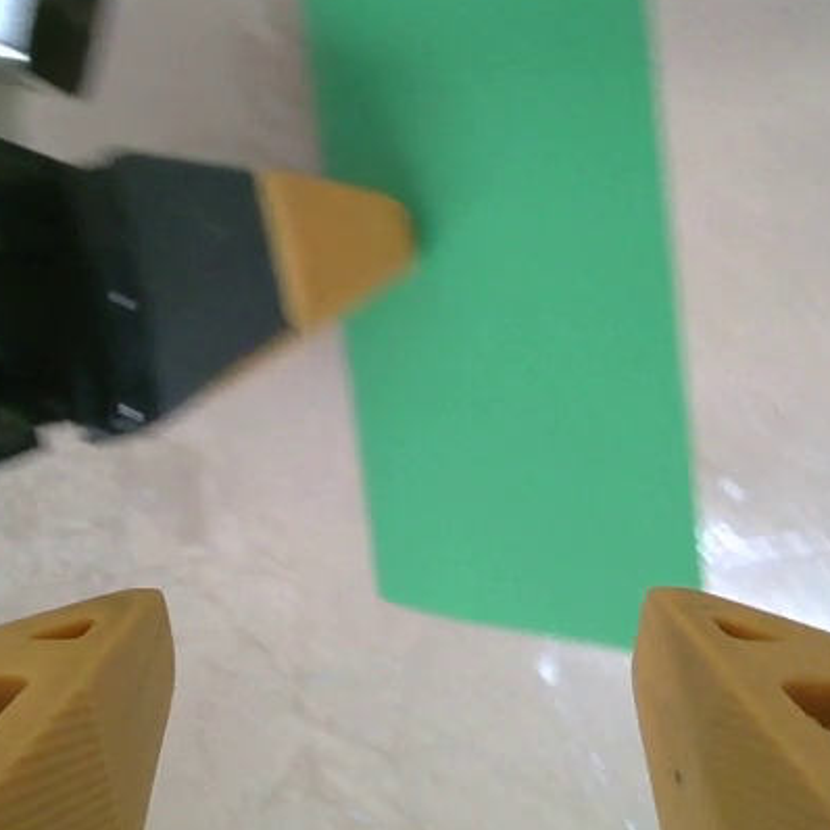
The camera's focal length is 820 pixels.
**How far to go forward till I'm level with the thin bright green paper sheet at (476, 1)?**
about 0.144 metres

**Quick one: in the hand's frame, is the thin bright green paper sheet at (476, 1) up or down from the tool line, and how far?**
up by 0.055 metres

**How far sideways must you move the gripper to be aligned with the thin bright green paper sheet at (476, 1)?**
right by 0.016 metres

